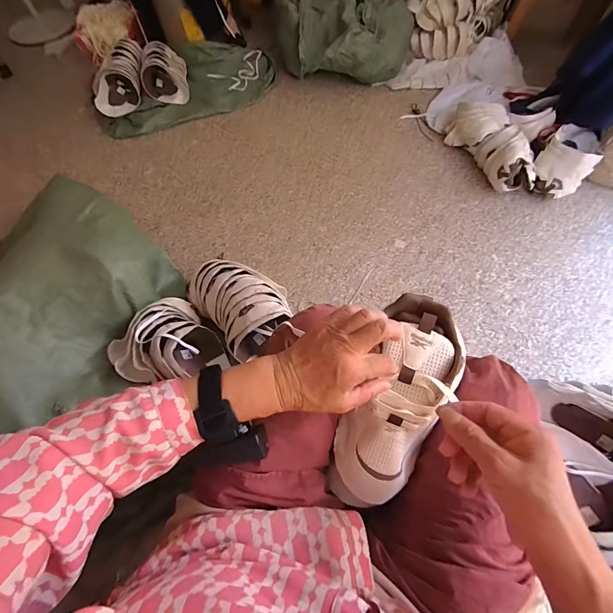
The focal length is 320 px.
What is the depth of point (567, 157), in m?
0.981
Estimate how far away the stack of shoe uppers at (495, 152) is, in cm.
108.2
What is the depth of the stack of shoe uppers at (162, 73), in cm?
134.8
